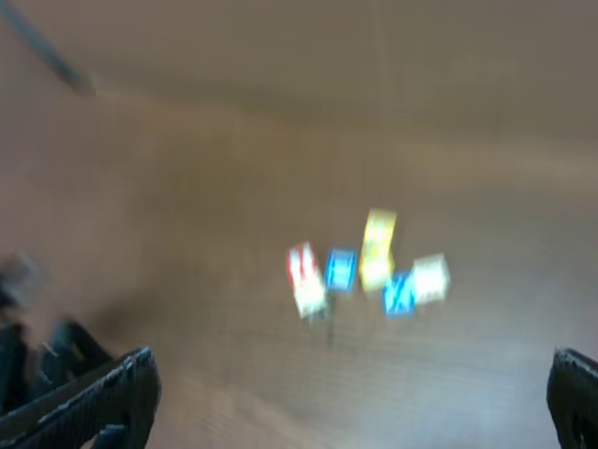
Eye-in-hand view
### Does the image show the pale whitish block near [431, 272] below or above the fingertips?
above

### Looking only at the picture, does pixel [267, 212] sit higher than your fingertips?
yes

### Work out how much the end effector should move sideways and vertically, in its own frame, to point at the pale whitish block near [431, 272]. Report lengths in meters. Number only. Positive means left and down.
[-0.080, 0.145]

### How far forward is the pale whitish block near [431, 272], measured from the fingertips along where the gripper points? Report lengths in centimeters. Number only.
28.2

